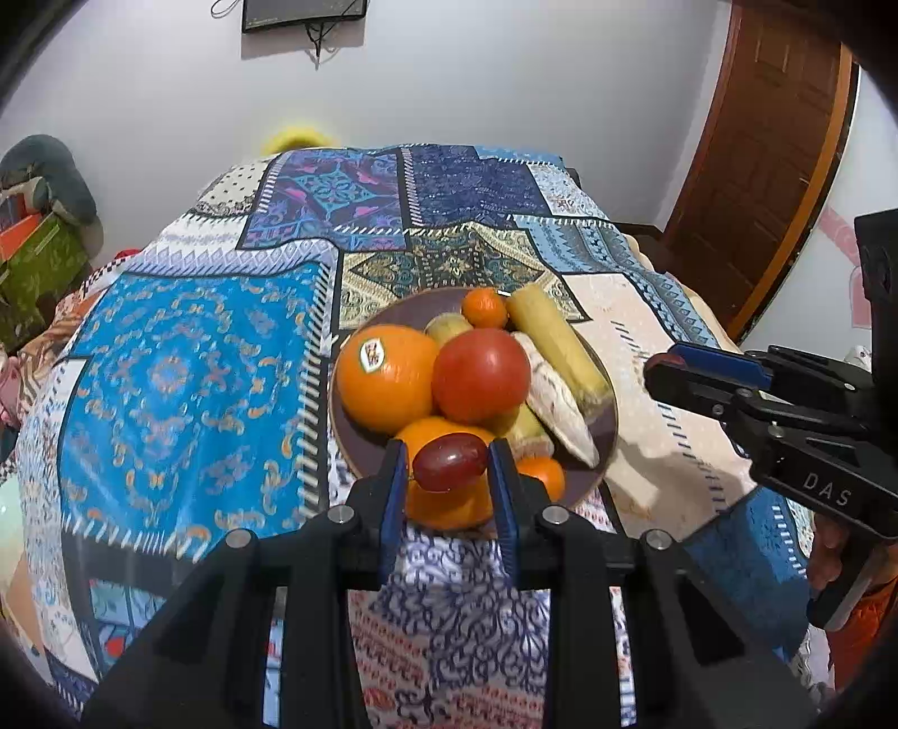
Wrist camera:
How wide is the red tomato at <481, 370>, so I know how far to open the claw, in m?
0.049 m

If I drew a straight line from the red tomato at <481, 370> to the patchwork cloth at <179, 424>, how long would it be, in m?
0.197 m

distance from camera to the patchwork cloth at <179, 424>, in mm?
173 mm

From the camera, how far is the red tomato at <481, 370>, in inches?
6.2 in

